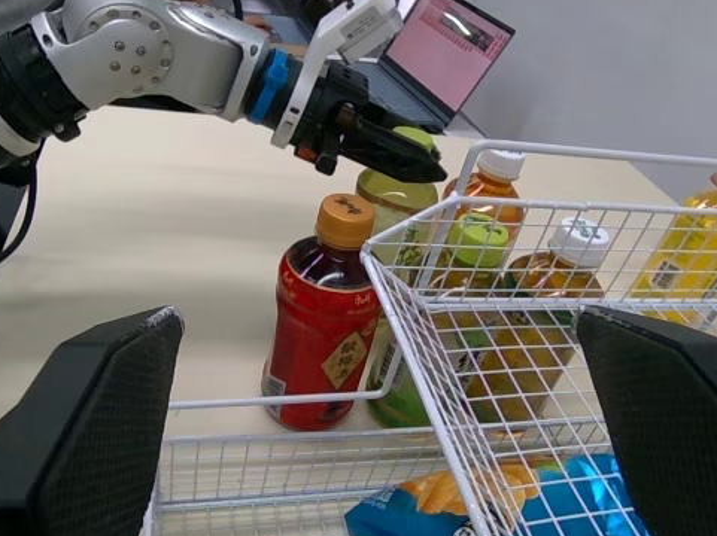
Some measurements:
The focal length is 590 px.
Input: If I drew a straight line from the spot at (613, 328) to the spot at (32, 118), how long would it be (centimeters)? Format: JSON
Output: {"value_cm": 32.1}
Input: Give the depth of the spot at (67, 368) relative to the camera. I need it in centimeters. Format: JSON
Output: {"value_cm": 6.9}
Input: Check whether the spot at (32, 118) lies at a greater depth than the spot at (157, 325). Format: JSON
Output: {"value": true}
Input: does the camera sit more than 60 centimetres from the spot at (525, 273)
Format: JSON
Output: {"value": false}
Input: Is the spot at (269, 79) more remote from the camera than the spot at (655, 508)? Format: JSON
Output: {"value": true}
